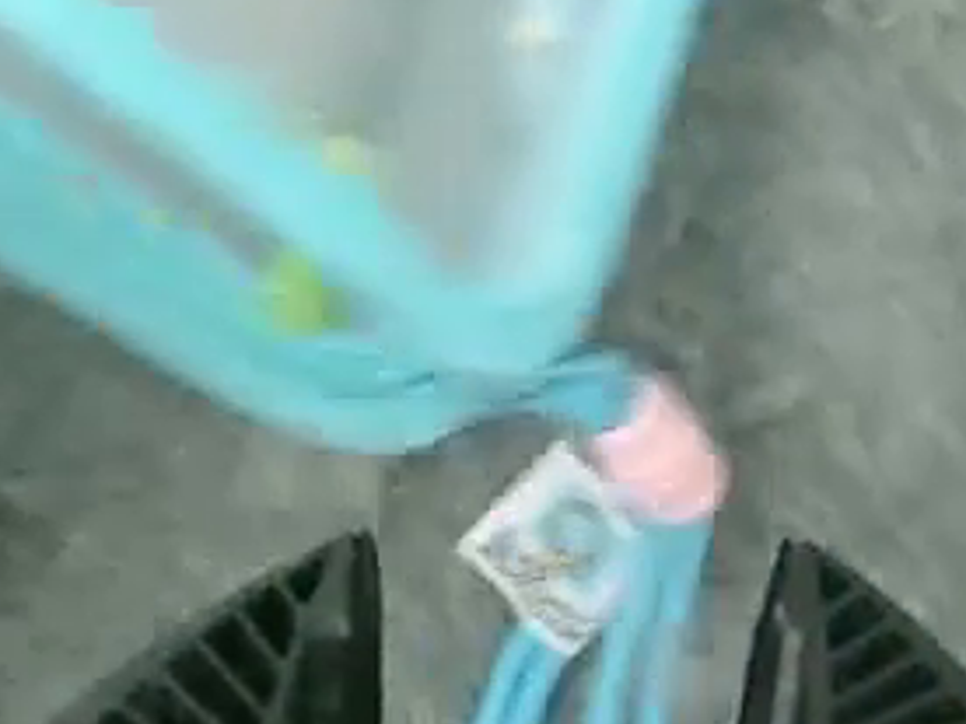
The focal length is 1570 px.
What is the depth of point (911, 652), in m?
0.119
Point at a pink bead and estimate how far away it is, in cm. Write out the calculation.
Pixel: (656, 456)
Endpoints: (626, 494), (702, 427)
Span in the image = sqrt((702 - 626)**2 + (494 - 427)**2) = 101 px
True span ~ 1.8 cm
Distance from the camera = focal length * true span / span in the image = 1570 * 1.8 / 101 = 28.0 cm
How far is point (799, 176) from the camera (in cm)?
30.6
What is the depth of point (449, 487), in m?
0.291
